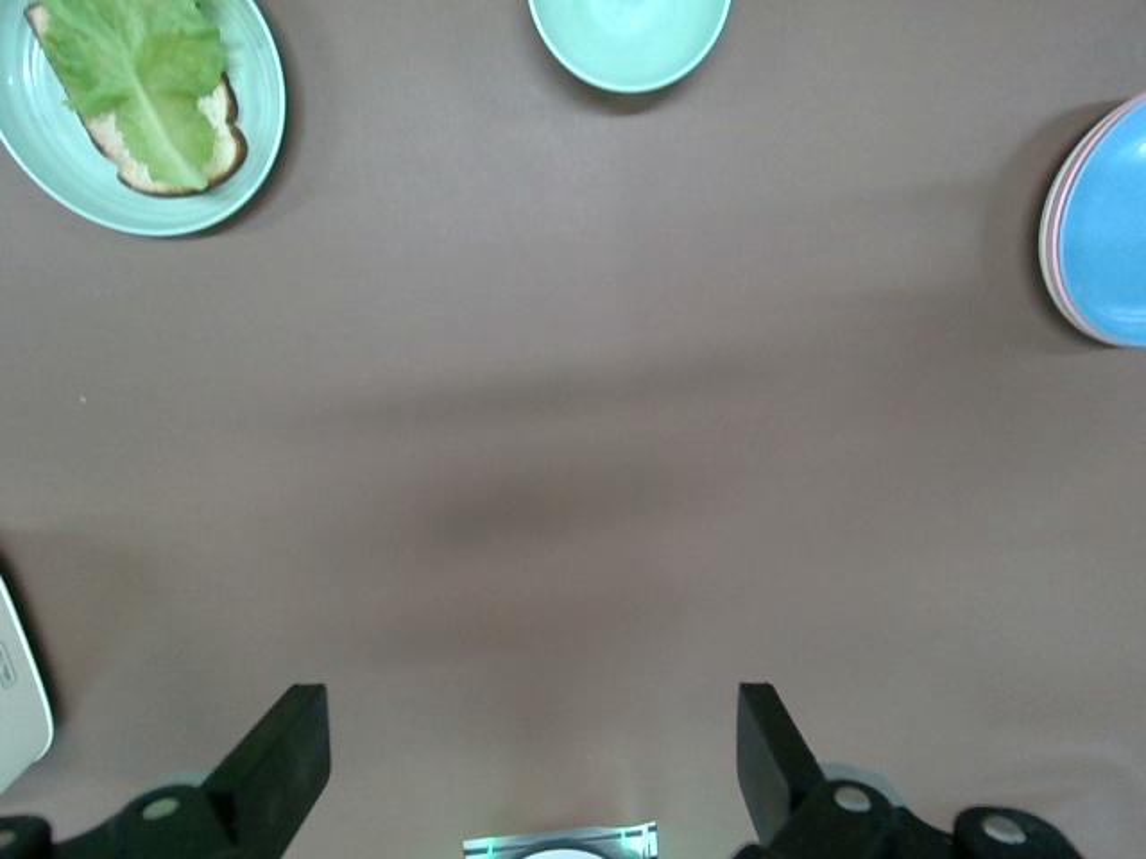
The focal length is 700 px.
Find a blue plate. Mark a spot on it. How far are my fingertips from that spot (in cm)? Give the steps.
Where the fingertips would meet: pixel (535, 699), depth ≈ 16.4 cm
Blue plate: pixel (627, 45), depth ≈ 48.8 cm
Ahead = object depth − fingertip depth = 48.8 − 16.4 = 32.4 cm
Right of the fingertips ≈ 4.5 cm
Down from the fingertips ≈ -33.9 cm
Straight-line distance = √(ahead² + right² + down²) = √(32.4² + 4.5² + (-33.9)²) = 47.1 cm
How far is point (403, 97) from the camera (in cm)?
50.0
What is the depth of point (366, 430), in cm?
56.7
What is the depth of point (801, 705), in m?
0.670
